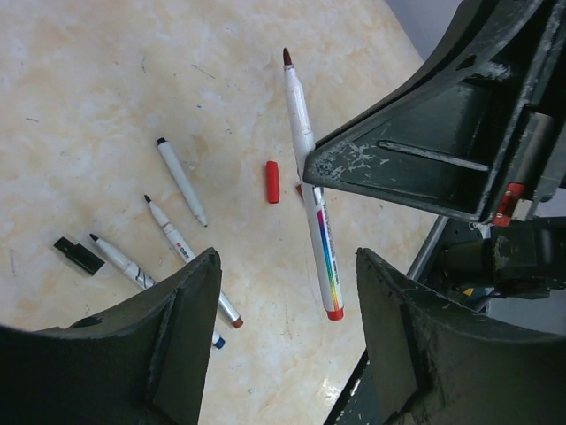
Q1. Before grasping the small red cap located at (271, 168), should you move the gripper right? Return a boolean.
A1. False

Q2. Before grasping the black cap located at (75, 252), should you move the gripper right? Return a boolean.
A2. False

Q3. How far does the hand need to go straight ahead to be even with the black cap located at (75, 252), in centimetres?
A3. Roughly 5.0 centimetres.

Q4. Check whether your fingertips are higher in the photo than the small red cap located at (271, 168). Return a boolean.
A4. False.

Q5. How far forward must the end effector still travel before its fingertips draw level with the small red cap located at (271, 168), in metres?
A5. Something like 0.176 metres.

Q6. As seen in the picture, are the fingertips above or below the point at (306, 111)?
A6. The fingertips appear below the point at (306, 111) in the picture.

